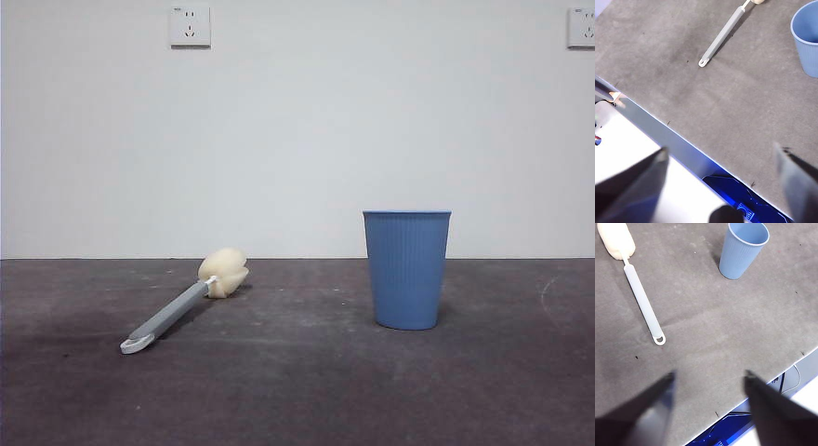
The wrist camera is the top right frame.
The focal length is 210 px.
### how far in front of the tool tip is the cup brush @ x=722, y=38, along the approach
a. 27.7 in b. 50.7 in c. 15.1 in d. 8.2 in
c. 15.1 in

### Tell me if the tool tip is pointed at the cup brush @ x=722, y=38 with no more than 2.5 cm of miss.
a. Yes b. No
b. No

